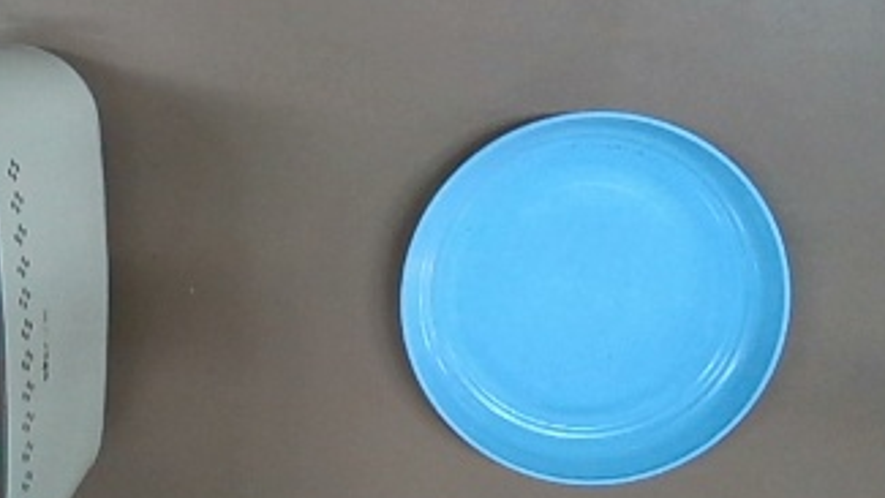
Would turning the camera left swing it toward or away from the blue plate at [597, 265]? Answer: away from
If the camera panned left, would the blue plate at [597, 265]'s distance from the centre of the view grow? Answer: yes
